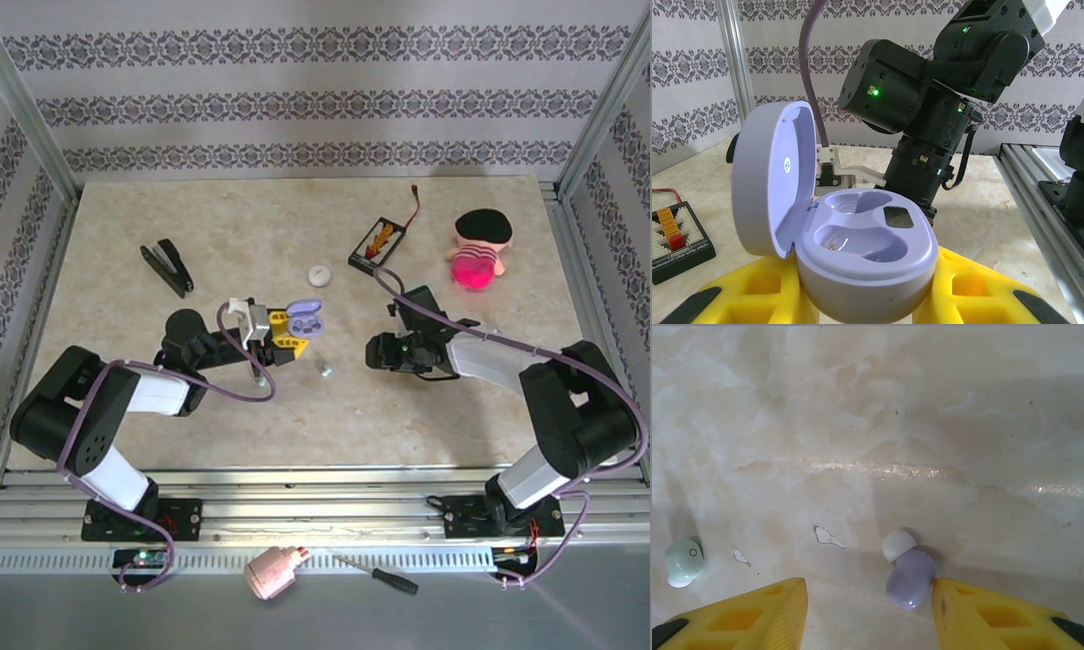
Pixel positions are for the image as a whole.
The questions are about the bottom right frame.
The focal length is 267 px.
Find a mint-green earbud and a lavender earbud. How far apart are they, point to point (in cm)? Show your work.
Mint-green earbud: at (682, 562), depth: about 13.2 cm
Lavender earbud: at (910, 577), depth: about 9.3 cm
Difference across the image: about 10.9 cm
Depth difference = 13.2 - 9.3 = 3.9 cm
Straight-line distance = sqrt(difference across the image^2 + depth difference^2) = sqrt(10.9^2 + 3.9^2) = 11.6 cm
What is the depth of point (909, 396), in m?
0.097
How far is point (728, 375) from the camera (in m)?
0.127
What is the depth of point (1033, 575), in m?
0.087
